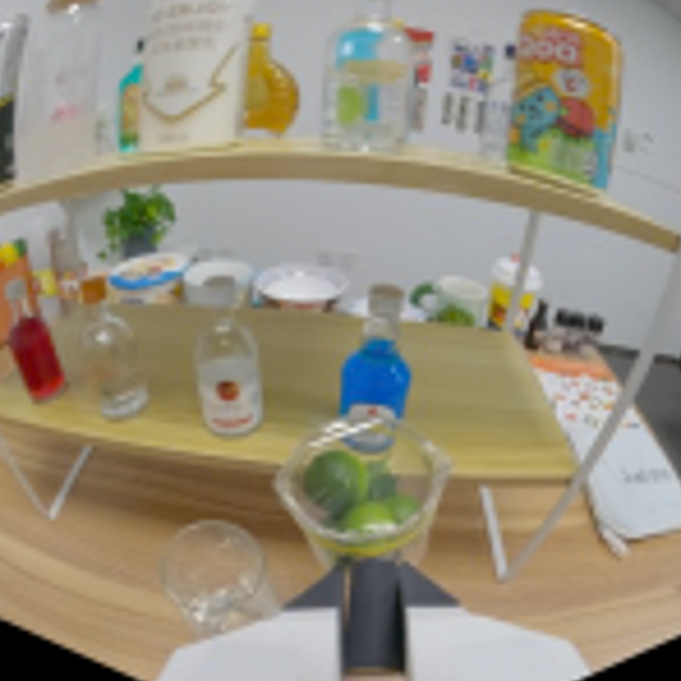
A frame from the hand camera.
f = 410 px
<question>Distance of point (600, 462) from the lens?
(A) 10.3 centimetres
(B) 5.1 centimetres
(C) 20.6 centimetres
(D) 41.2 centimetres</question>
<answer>(D)</answer>
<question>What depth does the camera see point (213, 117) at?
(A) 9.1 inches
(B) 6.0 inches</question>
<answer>(B)</answer>
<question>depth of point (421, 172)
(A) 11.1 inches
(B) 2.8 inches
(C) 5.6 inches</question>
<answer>(C)</answer>
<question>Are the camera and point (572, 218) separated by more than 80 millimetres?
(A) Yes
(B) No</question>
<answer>(A)</answer>
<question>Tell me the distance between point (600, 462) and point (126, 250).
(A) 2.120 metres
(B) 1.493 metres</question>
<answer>(B)</answer>
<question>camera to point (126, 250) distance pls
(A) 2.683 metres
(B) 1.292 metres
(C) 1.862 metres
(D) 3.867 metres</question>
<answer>(B)</answer>
